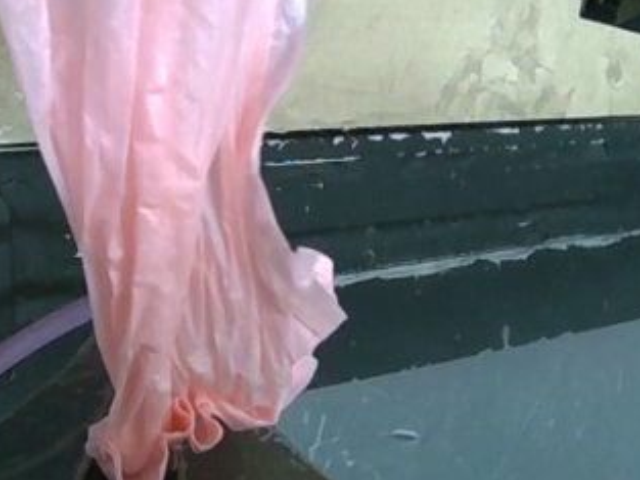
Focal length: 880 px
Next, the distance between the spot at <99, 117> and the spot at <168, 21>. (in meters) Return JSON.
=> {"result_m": 0.011}
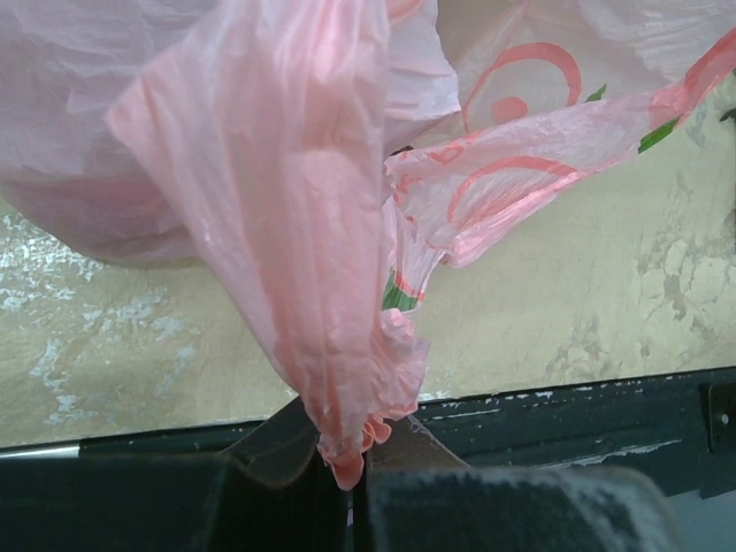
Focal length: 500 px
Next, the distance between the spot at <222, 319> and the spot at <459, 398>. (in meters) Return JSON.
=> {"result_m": 0.189}
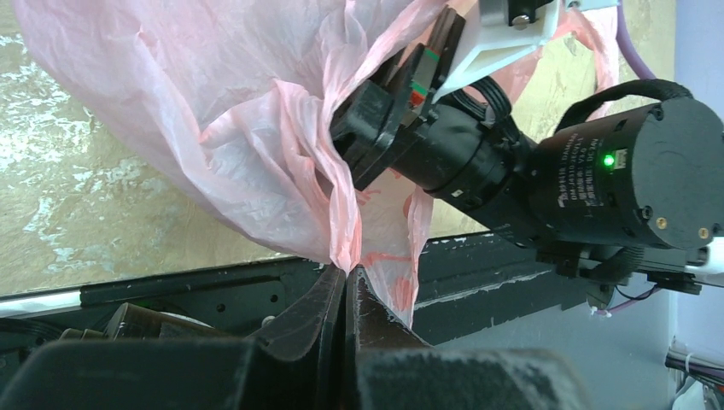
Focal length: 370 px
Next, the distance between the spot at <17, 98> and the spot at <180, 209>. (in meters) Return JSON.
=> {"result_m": 0.108}
